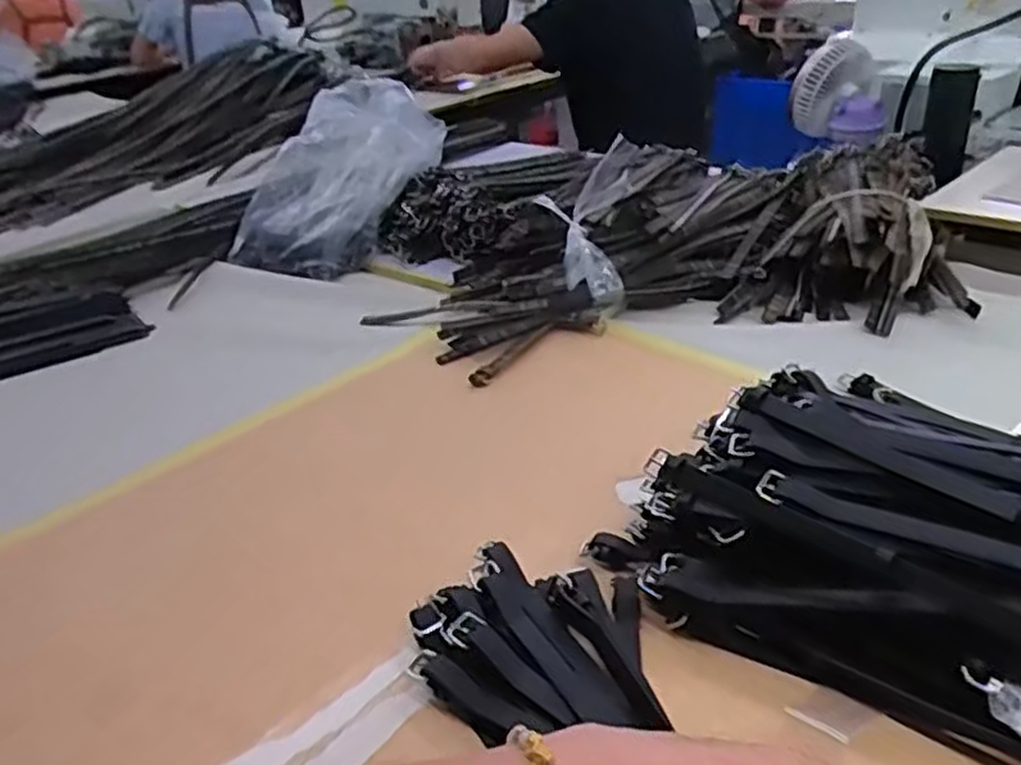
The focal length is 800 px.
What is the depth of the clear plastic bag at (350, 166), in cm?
130.8
